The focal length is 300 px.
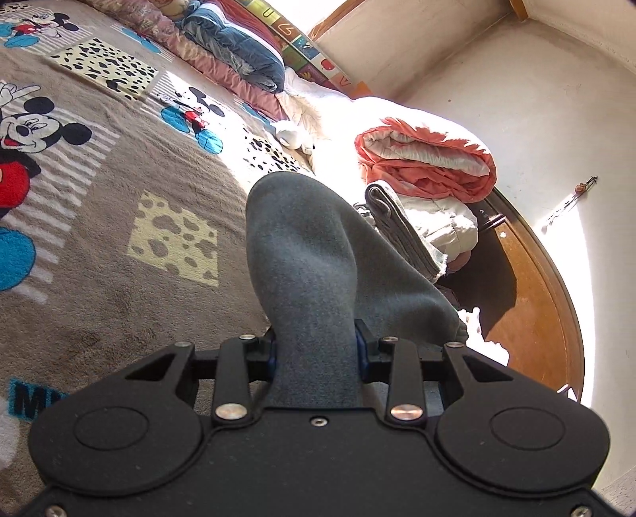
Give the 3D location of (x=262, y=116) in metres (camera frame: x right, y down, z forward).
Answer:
(-0.226, -0.558, 1.081)

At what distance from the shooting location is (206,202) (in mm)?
479

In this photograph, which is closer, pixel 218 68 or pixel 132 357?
pixel 132 357

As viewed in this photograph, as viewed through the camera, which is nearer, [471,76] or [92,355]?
[92,355]

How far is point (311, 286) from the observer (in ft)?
0.414

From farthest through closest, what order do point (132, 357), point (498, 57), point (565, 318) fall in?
point (498, 57), point (565, 318), point (132, 357)

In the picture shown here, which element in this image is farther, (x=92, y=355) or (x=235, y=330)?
(x=235, y=330)

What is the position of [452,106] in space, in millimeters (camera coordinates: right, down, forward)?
(772, -866, 1438)

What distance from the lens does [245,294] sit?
41.7 cm

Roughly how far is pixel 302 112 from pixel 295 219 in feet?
4.073

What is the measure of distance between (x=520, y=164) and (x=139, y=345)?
149.8cm

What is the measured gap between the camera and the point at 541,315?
0.831 meters

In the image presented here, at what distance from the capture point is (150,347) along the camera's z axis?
0.820 feet

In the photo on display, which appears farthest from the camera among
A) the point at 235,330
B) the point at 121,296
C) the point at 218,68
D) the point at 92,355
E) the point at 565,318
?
the point at 218,68

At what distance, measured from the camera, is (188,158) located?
509mm

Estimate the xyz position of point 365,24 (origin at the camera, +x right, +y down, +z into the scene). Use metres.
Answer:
(0.264, -1.332, 1.311)

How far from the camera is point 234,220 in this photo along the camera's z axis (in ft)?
1.675

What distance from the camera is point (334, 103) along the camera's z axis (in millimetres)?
1272

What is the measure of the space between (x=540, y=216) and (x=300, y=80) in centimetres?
133.8

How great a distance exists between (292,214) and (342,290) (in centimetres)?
4.7

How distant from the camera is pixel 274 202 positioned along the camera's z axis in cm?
15.1

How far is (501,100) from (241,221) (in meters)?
1.541

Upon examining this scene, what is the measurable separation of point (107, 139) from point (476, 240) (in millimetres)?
1043
